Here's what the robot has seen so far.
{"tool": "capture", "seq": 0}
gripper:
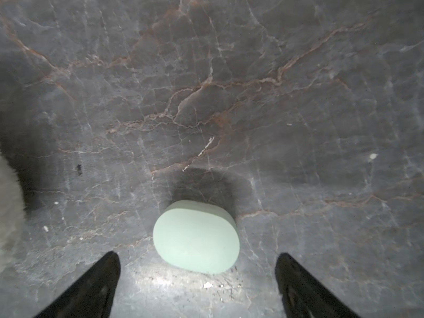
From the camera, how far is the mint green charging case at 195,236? 0.117 meters
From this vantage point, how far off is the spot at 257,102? 0.130 meters
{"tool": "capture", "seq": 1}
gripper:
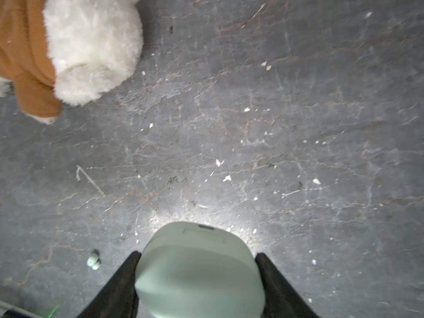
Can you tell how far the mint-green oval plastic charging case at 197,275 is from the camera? 0.072 meters
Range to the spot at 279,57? 0.221 meters
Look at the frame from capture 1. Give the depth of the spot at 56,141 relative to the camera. 0.288 meters
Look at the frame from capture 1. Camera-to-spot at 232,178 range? 0.252 meters
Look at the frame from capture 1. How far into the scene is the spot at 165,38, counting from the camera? 0.236 meters
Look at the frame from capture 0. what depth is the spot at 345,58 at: 0.125 meters
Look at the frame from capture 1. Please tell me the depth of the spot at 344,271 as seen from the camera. 0.250 meters
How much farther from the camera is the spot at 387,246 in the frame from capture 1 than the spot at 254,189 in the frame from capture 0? 0.101 meters
